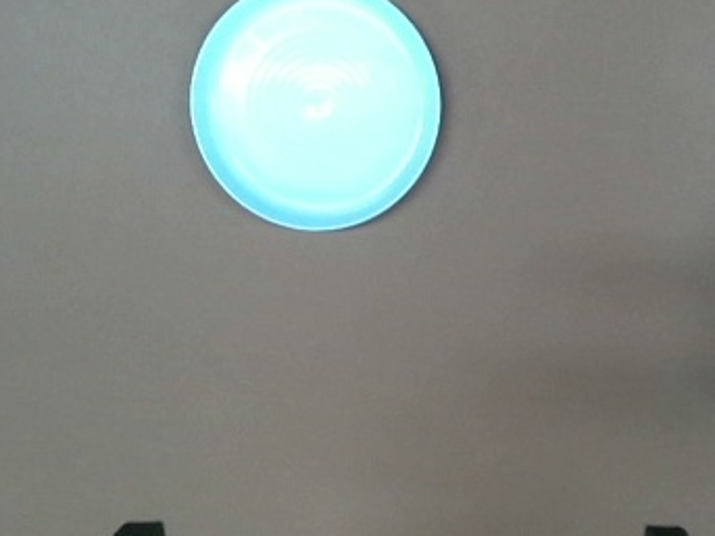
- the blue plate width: 18.4cm.
